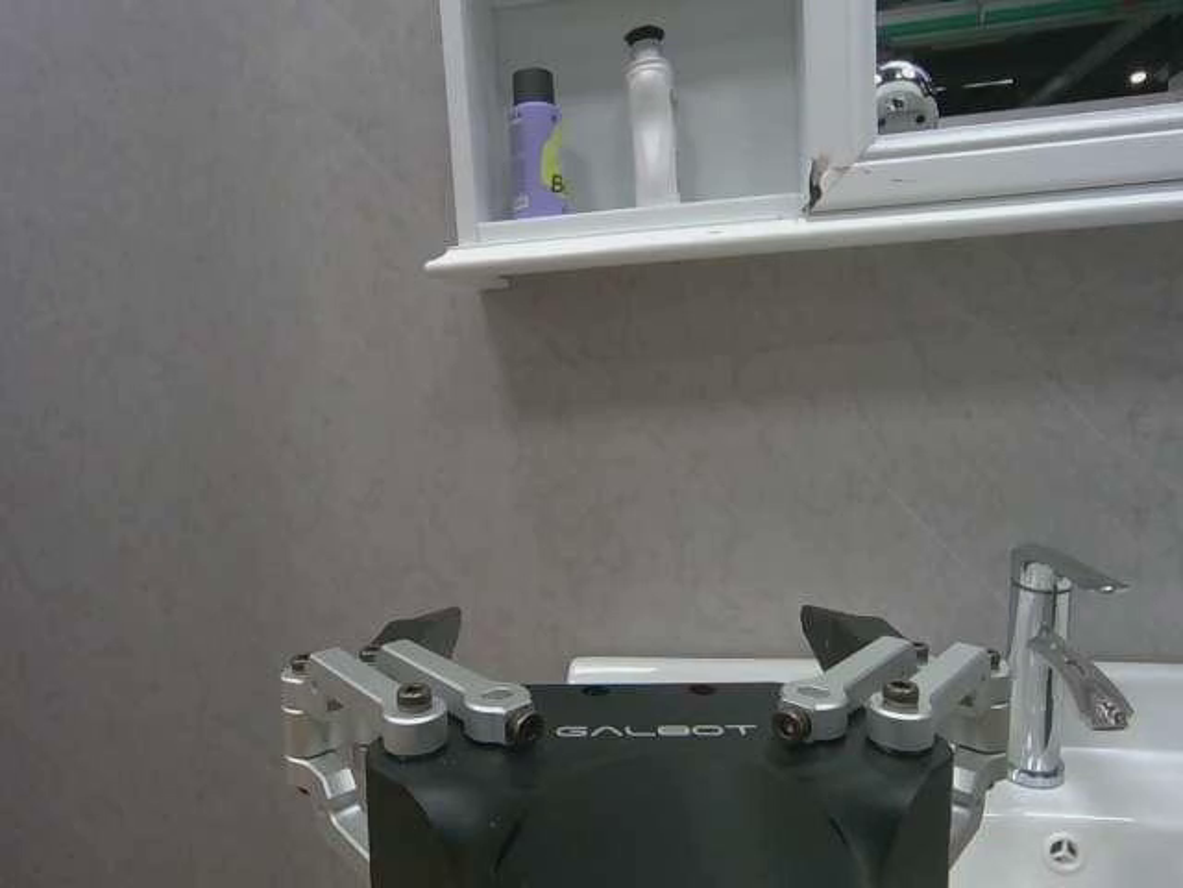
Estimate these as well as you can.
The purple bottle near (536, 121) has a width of 40 mm.
